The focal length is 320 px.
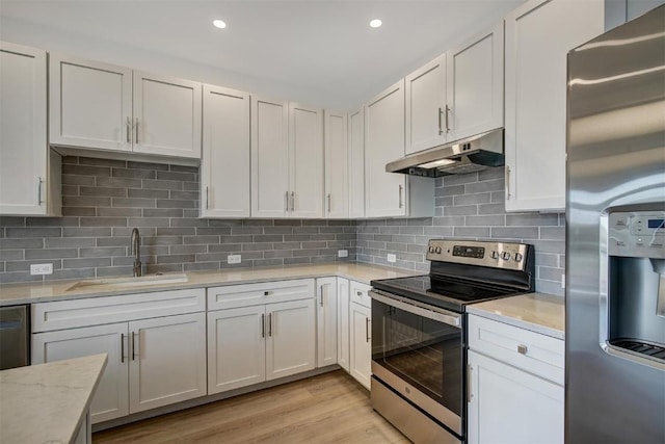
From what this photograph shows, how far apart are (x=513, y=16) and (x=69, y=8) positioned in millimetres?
2763

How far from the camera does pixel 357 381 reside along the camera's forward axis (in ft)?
8.39

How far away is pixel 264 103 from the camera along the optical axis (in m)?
2.80

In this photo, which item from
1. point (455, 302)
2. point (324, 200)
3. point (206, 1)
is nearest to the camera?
point (455, 302)

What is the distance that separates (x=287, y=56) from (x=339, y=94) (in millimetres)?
818

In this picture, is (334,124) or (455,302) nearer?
(455,302)

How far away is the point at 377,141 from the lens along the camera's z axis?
2.74 meters

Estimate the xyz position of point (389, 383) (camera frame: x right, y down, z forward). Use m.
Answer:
(0.37, 1.05, 2.09)

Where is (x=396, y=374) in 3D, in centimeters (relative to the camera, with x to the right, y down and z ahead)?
(40, 96, 202)

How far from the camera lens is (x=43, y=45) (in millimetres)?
2340

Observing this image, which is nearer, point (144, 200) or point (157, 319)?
point (157, 319)

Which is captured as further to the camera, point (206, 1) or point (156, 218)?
point (156, 218)

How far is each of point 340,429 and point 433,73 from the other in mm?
2442

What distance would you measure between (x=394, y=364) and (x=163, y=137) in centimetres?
231

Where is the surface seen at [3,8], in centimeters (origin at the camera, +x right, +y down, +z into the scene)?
(-220, -142, 214)

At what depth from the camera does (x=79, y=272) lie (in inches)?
95.4

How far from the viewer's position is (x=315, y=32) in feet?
7.79

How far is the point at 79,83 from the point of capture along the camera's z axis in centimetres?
215

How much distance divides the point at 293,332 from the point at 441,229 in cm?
146

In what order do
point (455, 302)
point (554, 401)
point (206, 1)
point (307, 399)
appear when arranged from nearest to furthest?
point (554, 401), point (455, 302), point (206, 1), point (307, 399)

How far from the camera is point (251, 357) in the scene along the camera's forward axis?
8.12 ft

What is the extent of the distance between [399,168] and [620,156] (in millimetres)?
1379

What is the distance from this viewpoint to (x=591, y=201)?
98 centimetres
